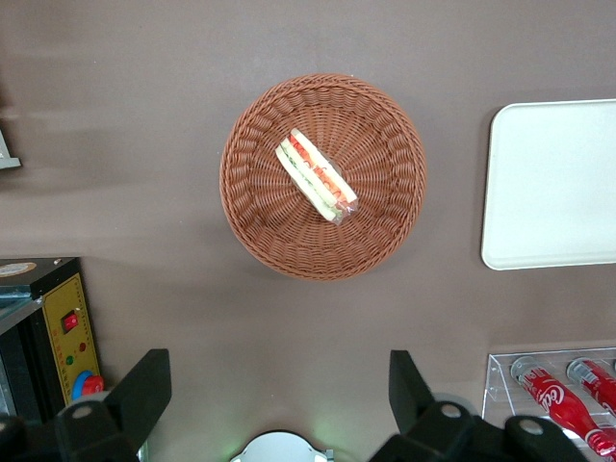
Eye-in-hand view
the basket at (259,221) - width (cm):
29.0
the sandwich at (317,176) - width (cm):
5.1
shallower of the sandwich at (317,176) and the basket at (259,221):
sandwich
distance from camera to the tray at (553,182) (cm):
59.5
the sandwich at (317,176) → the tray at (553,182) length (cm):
39.8
